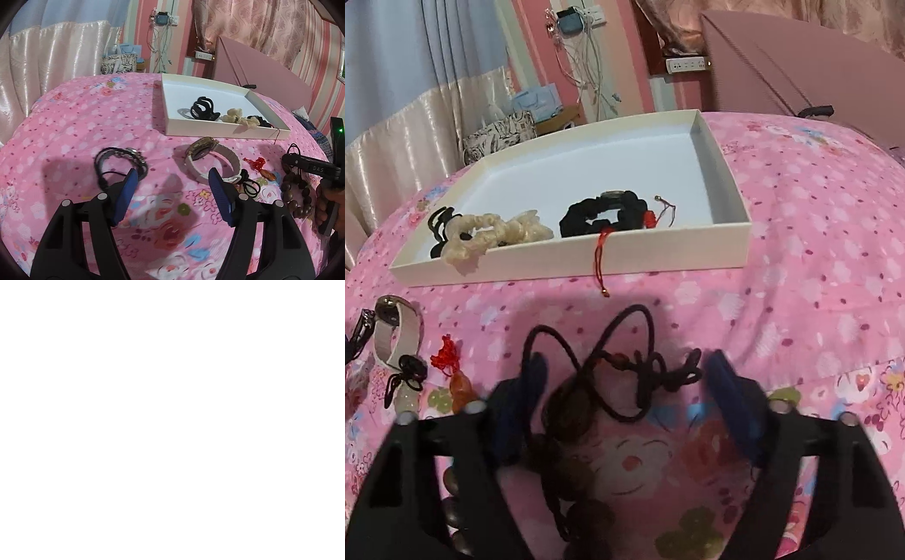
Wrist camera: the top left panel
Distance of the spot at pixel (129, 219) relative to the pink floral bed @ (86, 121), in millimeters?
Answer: 183
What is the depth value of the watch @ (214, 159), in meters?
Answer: 0.187
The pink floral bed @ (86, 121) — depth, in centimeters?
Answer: 20.3
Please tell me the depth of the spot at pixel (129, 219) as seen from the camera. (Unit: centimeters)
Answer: 10.9
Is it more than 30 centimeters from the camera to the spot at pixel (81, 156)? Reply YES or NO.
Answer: NO
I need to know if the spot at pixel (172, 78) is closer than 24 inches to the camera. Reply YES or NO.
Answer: YES
